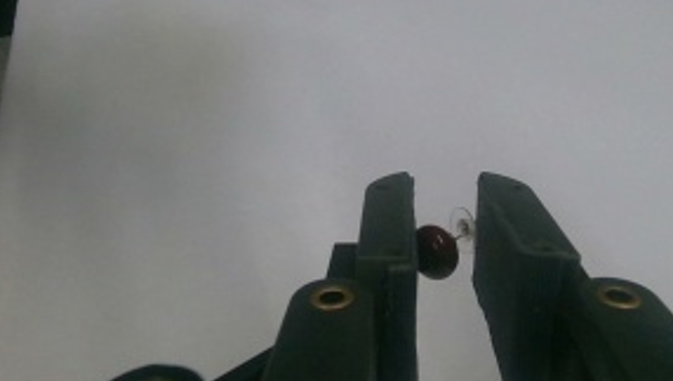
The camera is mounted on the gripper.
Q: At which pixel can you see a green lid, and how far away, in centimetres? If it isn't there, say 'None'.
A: None
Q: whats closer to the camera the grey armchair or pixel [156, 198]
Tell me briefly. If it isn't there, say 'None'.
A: None
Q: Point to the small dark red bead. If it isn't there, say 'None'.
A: [431, 252]
